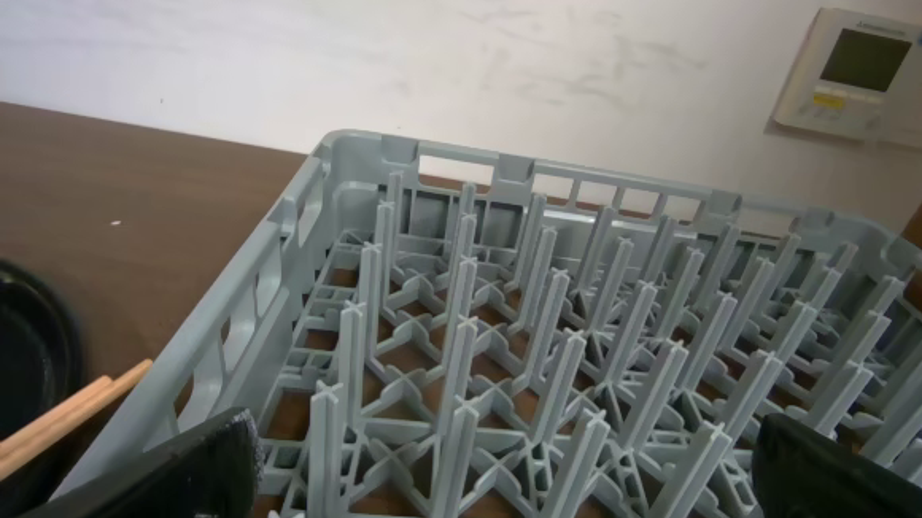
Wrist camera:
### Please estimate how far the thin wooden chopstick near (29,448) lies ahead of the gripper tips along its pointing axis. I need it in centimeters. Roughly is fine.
I'd say 9 centimeters.

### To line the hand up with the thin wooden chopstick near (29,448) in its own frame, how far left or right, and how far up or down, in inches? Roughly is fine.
You'd move 8 inches left and 4 inches down.

